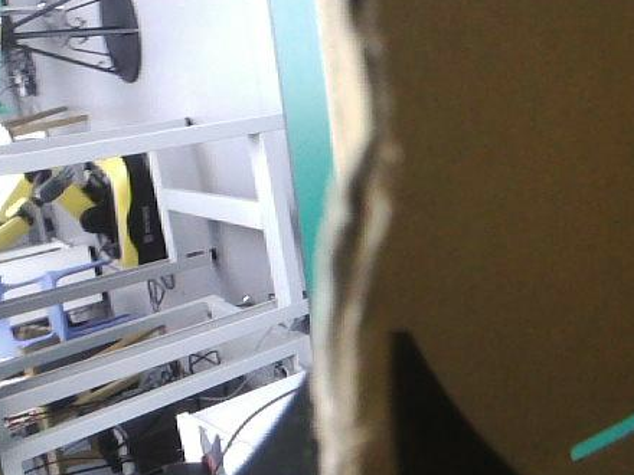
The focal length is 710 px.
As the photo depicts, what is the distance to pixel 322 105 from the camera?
1.648ft

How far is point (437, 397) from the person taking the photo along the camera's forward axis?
9.4cm

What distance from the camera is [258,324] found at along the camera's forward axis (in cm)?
314.3

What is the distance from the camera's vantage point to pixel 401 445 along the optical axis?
8.4 cm

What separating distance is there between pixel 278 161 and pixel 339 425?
8.957 feet

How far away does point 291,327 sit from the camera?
3136 mm

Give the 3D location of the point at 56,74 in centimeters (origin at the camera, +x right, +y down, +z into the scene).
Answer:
(-183.9, -116.8, 516.9)

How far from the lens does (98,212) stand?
152.81 inches

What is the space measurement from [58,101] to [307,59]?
5135 mm

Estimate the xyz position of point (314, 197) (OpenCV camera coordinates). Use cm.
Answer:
(-0.2, -3.0, 54.0)

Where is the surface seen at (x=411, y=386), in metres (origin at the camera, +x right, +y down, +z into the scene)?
(0.013, 0.020, 0.097)

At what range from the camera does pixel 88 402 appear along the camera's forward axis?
134.64 inches

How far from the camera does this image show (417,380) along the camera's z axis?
3.87 inches

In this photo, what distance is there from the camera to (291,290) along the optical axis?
2884mm

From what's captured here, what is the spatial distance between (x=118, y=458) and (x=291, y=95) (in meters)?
3.176
